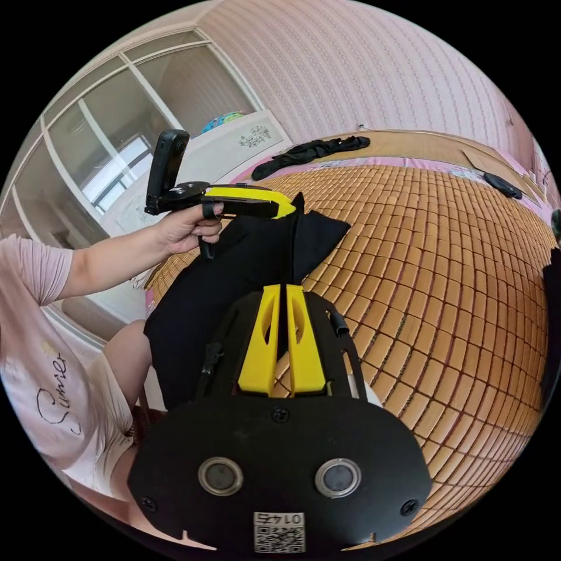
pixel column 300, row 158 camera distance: 0.716 m
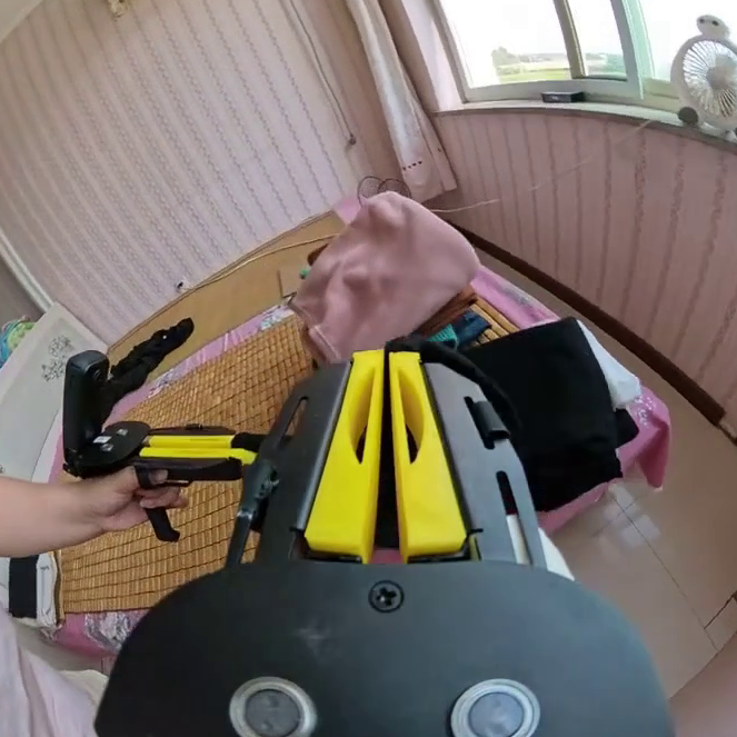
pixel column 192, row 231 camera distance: 1.704 m
